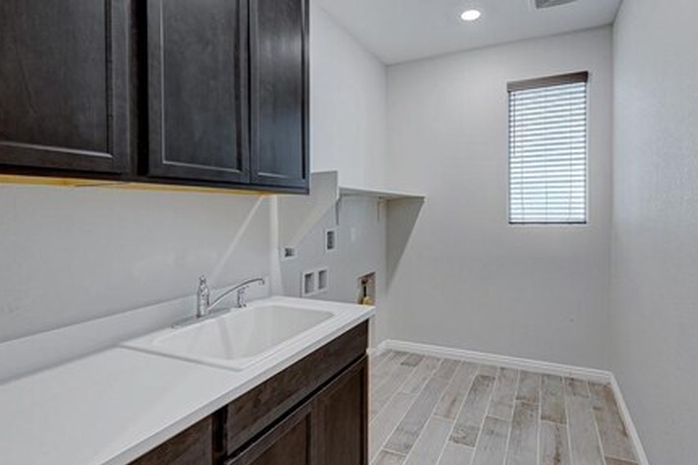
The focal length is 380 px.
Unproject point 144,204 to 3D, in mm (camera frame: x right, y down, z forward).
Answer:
(-725, -107, 1525)

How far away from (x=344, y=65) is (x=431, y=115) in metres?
0.88

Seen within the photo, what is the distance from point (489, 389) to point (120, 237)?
8.01 feet

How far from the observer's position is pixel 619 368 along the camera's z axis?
2273 millimetres

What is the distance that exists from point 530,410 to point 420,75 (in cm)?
272

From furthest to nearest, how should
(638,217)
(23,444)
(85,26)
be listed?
1. (638,217)
2. (85,26)
3. (23,444)

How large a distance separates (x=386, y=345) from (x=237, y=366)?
250 cm

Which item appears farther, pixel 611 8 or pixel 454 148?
pixel 454 148

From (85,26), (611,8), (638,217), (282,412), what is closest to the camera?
(85,26)

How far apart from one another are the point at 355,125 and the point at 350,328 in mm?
1803

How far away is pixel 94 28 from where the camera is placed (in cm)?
105

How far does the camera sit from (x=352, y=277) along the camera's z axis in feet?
9.67

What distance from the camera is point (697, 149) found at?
42.4 inches

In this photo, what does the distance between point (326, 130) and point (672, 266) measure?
2.06m

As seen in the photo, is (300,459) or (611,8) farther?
(611,8)

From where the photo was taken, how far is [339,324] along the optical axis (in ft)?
4.95

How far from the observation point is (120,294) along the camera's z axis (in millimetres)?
1459

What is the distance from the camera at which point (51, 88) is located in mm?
978

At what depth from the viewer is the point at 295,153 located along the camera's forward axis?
178 centimetres

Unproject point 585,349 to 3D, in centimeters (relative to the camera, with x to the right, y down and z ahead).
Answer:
(182, 89, 266)

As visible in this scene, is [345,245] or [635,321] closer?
[635,321]

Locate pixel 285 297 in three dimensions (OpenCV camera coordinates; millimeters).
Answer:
(-310, 346, 2146)

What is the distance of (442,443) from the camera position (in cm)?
210
